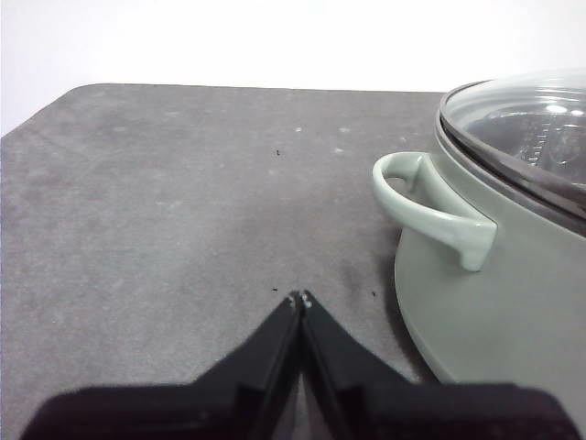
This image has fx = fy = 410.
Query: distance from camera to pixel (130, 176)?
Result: Maybe 0.446 m.
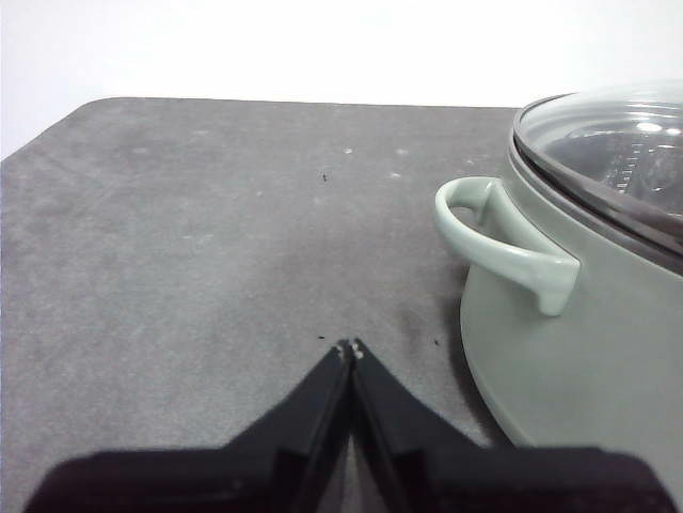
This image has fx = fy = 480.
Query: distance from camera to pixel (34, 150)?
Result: Maybe 0.543 m.
